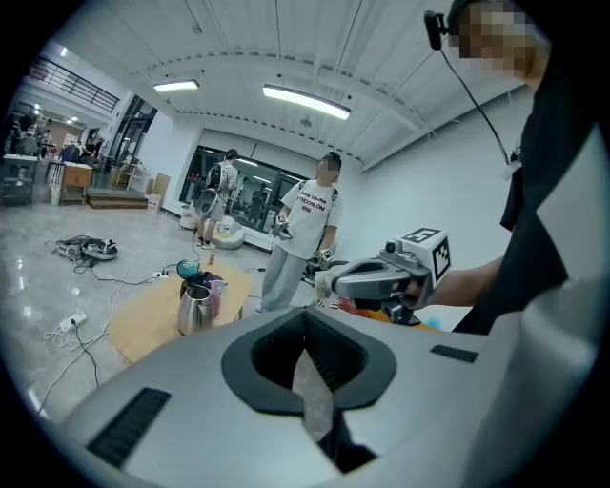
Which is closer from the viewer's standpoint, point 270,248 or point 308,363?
point 308,363

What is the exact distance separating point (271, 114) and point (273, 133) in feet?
1.797

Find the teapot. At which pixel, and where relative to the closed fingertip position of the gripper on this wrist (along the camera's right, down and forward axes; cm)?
[195,310], offset (-42.4, 21.3, 33.8)

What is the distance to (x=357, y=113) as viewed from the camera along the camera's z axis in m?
1.697

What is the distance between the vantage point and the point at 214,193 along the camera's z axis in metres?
1.985

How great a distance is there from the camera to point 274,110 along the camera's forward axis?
222.7 centimetres

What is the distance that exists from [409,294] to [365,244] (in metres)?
2.503

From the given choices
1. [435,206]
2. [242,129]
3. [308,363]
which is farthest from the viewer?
[242,129]

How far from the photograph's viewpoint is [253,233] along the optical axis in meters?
3.221

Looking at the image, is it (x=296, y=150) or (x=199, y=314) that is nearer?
(x=199, y=314)

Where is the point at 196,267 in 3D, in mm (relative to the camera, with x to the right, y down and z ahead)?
(-459, 112, 531)

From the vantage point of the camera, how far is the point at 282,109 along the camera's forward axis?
2145 mm

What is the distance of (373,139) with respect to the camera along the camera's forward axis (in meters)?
2.152

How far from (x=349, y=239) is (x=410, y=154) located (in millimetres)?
2009

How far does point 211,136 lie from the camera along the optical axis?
3.001 m

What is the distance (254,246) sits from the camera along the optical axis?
324.9cm

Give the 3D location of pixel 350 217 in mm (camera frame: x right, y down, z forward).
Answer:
(1113, -565, 3324)

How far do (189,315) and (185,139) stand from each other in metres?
4.537
